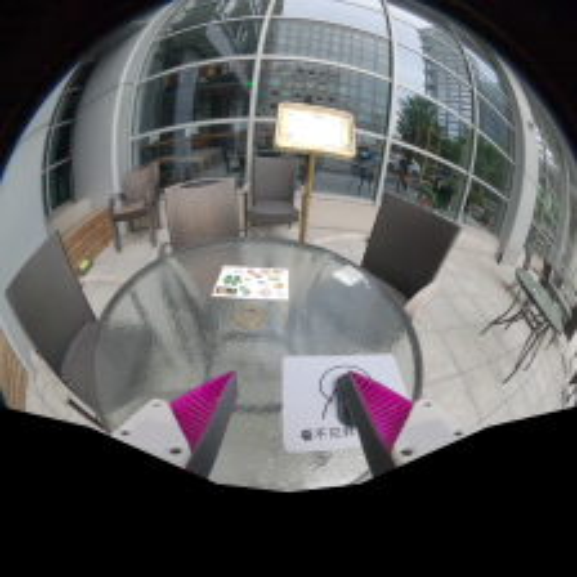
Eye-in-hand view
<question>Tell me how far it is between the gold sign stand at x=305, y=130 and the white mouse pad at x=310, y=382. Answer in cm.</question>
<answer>114.5</answer>
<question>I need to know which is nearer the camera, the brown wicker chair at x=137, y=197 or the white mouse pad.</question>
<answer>white mouse pad</answer>
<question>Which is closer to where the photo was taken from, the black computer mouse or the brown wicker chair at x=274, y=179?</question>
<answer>black computer mouse</answer>
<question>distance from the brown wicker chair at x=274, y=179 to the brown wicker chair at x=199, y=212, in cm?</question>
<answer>132.9</answer>
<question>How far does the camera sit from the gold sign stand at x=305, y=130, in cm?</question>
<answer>96.1</answer>
